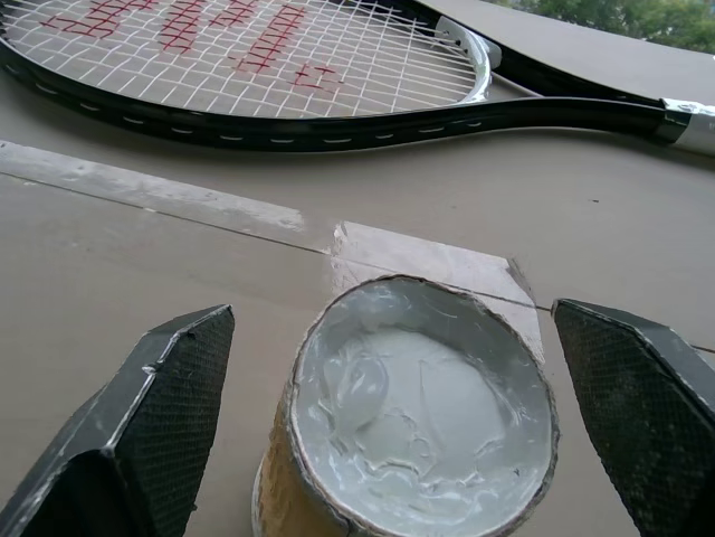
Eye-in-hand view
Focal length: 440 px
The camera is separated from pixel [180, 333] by 3 inches.
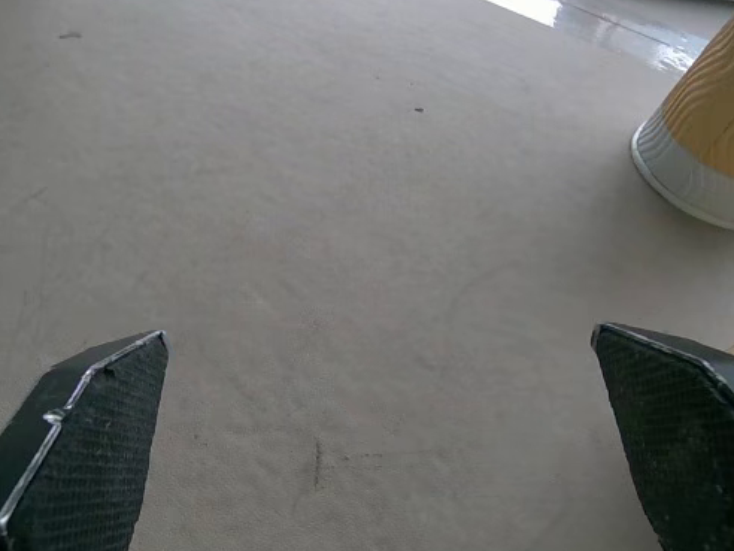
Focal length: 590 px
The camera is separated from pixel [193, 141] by 8 inches.
